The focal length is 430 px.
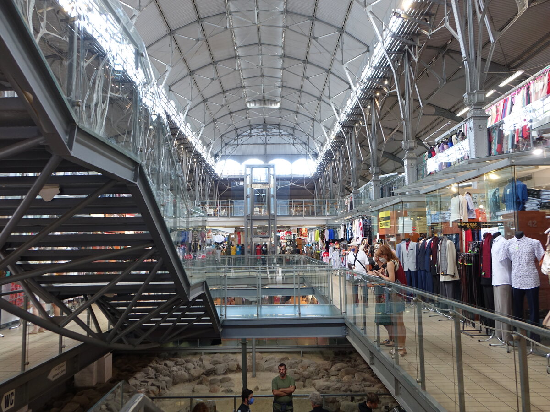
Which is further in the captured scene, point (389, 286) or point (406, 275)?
point (406, 275)

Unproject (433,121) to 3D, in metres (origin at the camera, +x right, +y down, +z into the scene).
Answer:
(9.88, -5.28, 26.81)

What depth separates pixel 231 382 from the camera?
12.0m

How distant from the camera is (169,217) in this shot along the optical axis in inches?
214

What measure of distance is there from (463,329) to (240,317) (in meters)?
6.63

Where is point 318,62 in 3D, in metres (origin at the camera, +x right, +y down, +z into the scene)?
(2.64, -8.72, 26.17)

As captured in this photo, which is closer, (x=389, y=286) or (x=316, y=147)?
(x=389, y=286)

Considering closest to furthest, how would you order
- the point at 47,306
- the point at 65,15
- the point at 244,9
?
the point at 65,15 → the point at 47,306 → the point at 244,9

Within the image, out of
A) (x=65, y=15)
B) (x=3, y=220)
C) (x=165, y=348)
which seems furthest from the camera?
(x=165, y=348)

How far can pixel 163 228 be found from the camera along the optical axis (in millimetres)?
5020

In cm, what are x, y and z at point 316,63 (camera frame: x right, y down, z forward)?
(254, -875, 2633)

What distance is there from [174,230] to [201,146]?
93.1ft

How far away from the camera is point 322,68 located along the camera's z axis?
86.5 ft

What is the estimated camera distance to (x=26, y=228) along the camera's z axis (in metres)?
5.00

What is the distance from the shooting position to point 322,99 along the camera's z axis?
3023cm

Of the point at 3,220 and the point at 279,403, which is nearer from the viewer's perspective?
the point at 3,220

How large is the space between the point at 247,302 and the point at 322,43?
712 inches

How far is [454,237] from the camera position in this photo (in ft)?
28.3

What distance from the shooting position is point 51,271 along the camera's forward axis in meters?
4.51

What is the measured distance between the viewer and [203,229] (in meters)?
8.10

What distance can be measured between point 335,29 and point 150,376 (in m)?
18.2

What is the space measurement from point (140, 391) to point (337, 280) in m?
5.28

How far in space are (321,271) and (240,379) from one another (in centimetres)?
437
